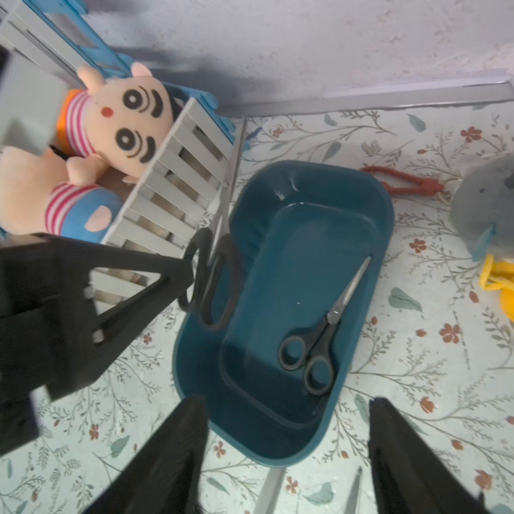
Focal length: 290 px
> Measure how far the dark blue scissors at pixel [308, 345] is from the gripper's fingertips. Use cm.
20.3 cm
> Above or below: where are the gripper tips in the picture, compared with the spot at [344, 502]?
above
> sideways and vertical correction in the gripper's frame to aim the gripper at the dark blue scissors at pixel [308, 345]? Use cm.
2.3 cm to the right / 12.2 cm down
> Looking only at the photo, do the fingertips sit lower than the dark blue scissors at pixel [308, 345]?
yes
